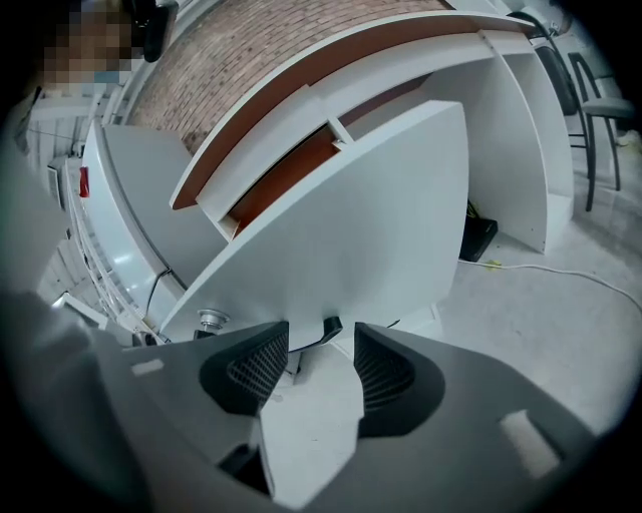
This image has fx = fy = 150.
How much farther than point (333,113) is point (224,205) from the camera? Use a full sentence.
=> Depth-wise, point (224,205) exceeds point (333,113) by 7.8 cm.
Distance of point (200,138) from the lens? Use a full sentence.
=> Measured from the camera, point (200,138) is 65.4 cm away.
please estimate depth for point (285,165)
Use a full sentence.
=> The range from the camera to point (285,165) is 27.9 cm.
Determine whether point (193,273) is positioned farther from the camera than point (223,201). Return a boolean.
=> true
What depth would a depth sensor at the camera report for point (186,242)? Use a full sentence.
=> Measured from the camera, point (186,242) is 45.8 cm away.
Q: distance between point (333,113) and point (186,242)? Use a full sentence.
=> Point (333,113) and point (186,242) are 61.2 cm apart.
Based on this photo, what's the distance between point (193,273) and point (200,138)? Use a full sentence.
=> distance from point (193,273) to point (200,138) is roughly 83.9 cm
